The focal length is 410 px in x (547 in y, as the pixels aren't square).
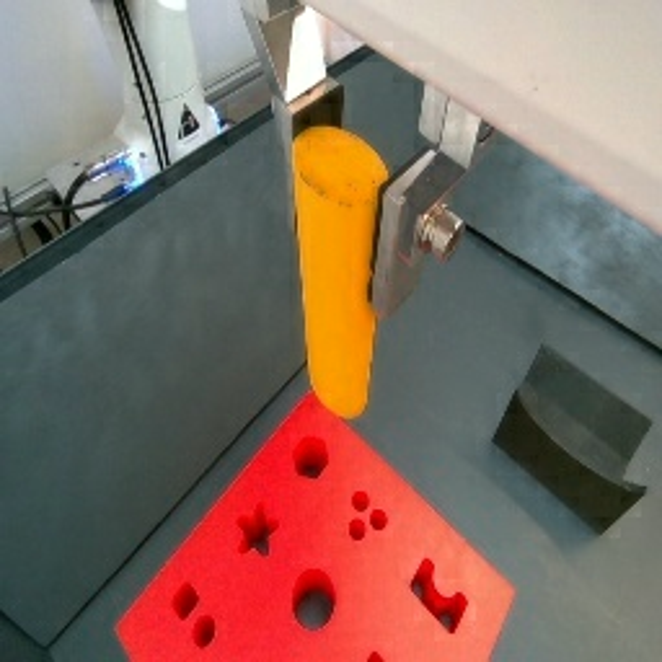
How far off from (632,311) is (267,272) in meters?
0.47

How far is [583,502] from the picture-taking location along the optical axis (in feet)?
1.30

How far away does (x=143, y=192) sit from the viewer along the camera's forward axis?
440mm

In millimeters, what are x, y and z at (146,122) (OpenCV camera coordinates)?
(-247, -220, 559)

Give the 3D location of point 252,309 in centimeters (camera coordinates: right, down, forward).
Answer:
(-8.1, -2.1, 46.2)

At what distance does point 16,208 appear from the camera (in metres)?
0.68

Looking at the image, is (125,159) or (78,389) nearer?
(78,389)

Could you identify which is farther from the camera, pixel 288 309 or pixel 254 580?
pixel 288 309

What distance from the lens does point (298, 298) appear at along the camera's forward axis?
19.48 inches

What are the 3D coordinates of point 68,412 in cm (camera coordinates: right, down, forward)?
(-23.0, 5.3, 36.3)

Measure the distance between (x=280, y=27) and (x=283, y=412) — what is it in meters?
0.38

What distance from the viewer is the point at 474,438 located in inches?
17.85

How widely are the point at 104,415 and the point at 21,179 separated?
537 millimetres

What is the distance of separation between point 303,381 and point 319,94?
1.225 ft

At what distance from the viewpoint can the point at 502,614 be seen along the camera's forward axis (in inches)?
12.60

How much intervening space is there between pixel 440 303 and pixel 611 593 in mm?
299

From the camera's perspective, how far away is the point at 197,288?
42.9cm

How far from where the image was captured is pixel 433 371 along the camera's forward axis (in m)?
0.50

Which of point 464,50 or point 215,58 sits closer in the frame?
point 464,50

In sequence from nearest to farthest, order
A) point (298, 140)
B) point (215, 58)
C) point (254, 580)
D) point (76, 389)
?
point (298, 140) < point (254, 580) < point (76, 389) < point (215, 58)

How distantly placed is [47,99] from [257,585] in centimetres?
72.7

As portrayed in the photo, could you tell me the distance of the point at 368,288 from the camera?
14.2 centimetres

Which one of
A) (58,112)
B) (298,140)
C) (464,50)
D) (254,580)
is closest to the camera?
(464,50)
